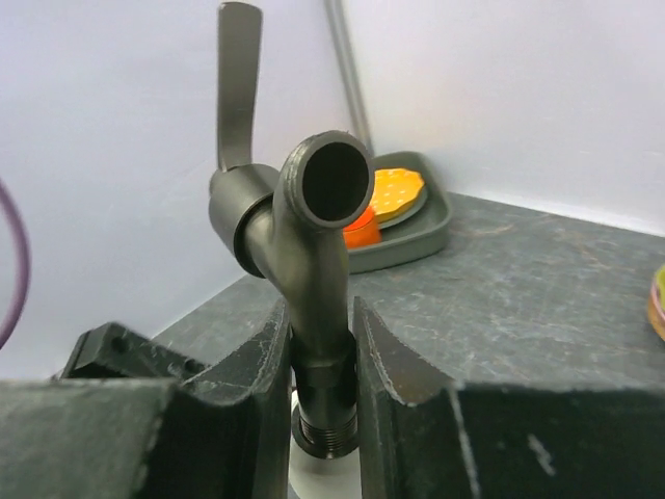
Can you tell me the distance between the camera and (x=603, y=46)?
528 mm

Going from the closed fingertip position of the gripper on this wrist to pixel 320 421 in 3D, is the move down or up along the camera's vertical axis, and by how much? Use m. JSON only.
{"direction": "down", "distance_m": 0.033}

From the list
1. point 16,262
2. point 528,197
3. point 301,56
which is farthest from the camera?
point 301,56

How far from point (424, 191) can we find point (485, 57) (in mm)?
249

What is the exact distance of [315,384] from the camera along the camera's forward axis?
12.0cm

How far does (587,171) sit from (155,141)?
27.47 inches

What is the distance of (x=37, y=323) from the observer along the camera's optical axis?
643 millimetres

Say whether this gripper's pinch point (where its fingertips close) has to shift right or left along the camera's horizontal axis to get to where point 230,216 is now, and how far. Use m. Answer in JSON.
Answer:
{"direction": "left", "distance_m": 0.028}

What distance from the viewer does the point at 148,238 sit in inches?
28.17

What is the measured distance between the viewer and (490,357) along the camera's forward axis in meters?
0.483

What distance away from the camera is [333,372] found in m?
0.118

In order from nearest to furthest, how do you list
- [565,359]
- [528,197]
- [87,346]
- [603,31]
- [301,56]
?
1. [87,346]
2. [565,359]
3. [603,31]
4. [528,197]
5. [301,56]

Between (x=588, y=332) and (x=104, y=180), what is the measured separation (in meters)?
0.718

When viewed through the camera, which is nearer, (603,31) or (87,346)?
(87,346)

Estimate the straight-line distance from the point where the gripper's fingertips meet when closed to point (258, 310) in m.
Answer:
0.547

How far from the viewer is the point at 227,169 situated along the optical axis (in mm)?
131

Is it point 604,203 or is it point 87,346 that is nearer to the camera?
point 87,346

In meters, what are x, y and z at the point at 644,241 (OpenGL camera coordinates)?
(0.446, 0.013, -0.570)

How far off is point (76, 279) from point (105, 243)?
7.2 cm

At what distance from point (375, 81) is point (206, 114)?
36.0cm

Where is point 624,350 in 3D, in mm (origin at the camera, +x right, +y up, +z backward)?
(325, -111, -443)

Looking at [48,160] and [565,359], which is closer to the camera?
[565,359]

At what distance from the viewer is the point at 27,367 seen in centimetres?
65.2

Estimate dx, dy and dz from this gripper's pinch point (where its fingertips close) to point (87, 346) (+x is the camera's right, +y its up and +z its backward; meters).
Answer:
(-0.098, -0.019, -0.016)

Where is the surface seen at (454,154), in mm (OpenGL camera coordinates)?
(246, 191, -804)

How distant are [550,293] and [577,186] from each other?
0.732 ft

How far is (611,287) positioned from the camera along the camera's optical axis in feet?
1.707
